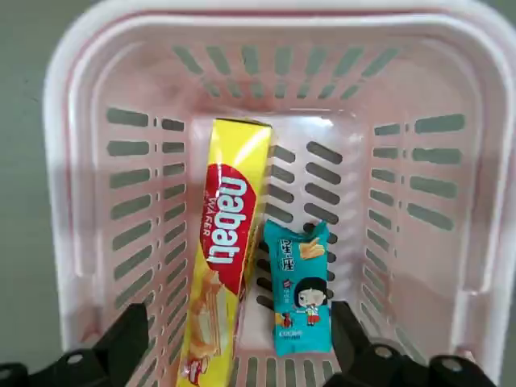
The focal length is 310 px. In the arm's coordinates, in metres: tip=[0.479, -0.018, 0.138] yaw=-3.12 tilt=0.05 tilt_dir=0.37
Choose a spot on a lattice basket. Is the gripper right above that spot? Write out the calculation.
Lattice basket: pixel (96, 47)
Spot straight below the gripper: (250, 263)
Offset right in the image ≈ -0.055 m
Offset up in the image ≈ 0.118 m
Image right, in the arm's axes = (cos(yaw), sin(yaw)) = (cos(-3.12), sin(-3.12)) = (-1.000, -0.022)
Image up, in the arm's axes = (-sin(yaw), cos(yaw)) = (0.022, -1.000)
Move = offset right × image right + offset up × image up = -0.055 × (-1.000, -0.022) + 0.118 × (0.022, -1.000) = (0.058, -0.117) m
Target = tip + move = (0.479, -0.018) + (0.058, -0.117) = (0.537, -0.135) m
Distance to move = √(0.058² + (-0.117)²) = 0.131 m
Lined up (within 0.02 m)? 0.131 ≥ 0.02, so no
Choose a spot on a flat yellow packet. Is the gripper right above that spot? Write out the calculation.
Flat yellow packet: pixel (222, 266)
Spot straight below the gripper: (250, 263)
Offset right in the image ≈ -0.016 m
Offset up in the image ≈ 0.005 m
Image right, in the arm's axes = (cos(yaw), sin(yaw)) = (cos(-3.12), sin(-3.12)) = (-1.000, -0.022)
Image up, in the arm's axes = (-sin(yaw), cos(yaw)) = (0.022, -1.000)
Move = offset right × image right + offset up × image up = -0.016 × (-1.000, -0.022) + 0.005 × (0.022, -1.000) = (0.016, -0.005) m
Target = tip + move = (0.479, -0.018) + (0.016, -0.005) = (0.495, -0.023) m
Distance to move = √(0.016² + (-0.005)²) = 0.017 m
Lined up (within 0.02 m)? 0.017 < 0.02, so yes
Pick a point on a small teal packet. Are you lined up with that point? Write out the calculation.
Small teal packet: pixel (300, 288)
Spot straight below the gripper: (250, 263)
Offset right in the image ≈ 0.037 m
Offset up in the image ≈ -0.036 m
Image right, in the arm's axes = (cos(yaw), sin(yaw)) = (cos(-3.12), sin(-3.12)) = (-1.000, -0.022)
Image up, in the arm's axes = (-sin(yaw), cos(yaw)) = (0.022, -1.000)
Move = offset right × image right + offset up × image up = 0.037 × (-1.000, -0.022) + (-0.036) × (0.022, -1.000) = (-0.038, 0.035) m
Target = tip + move = (0.479, -0.018) + (-0.038, 0.035) = (0.441, 0.017) m
Distance to move = √((-0.038)² + 0.035²) = 0.052 m
Lined up (within 0.02 m)? 0.052 ≥ 0.02, so no
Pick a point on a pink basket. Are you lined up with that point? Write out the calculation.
Pink basket: pixel (72, 162)
Spot straight below the gripper: (250, 263)
Offset right in the image ≈ -0.069 m
Offset up in the image ≈ 0.072 m
Image right, in the arm's axes = (cos(yaw), sin(yaw)) = (cos(-3.12), sin(-3.12)) = (-1.000, -0.022)
Image up, in the arm's axes = (-sin(yaw), cos(yaw)) = (0.022, -1.000)
Move = offset right × image right + offset up × image up = -0.069 × (-1.000, -0.022) + 0.072 × (0.022, -1.000) = (0.071, -0.070) m
Target = tip + move = (0.479, -0.018) + (0.071, -0.070) = (0.550, -0.088) m
Distance to move = √(0.071² + (-0.070)²) = 0.100 m
Lined up (within 0.02 m)? 0.100 ≥ 0.02, so no
